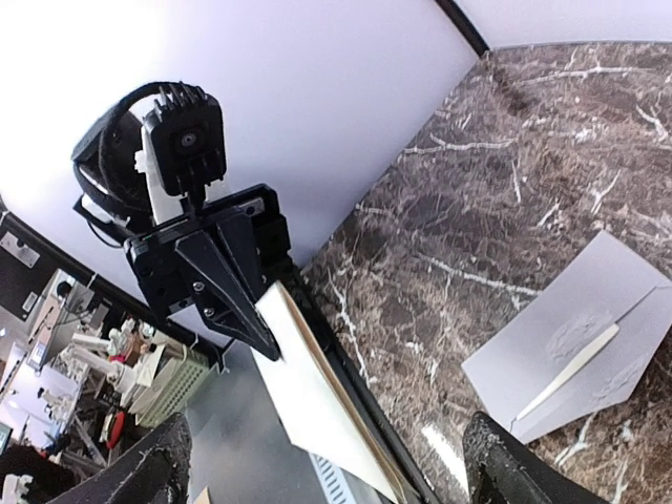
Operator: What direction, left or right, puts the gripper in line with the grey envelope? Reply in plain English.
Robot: My answer: right.
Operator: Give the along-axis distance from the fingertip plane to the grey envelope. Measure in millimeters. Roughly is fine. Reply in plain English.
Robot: The grey envelope: 177 mm.
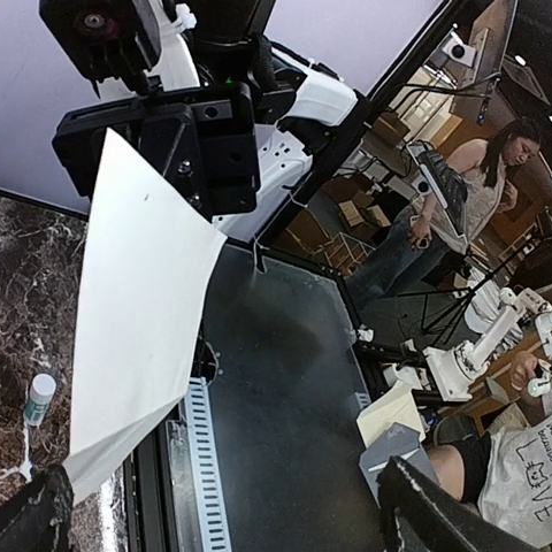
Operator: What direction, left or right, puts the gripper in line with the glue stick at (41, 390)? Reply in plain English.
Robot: My answer: left.
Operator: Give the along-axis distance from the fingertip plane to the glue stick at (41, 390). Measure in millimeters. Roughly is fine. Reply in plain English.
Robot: The glue stick at (41, 390): 200 mm.
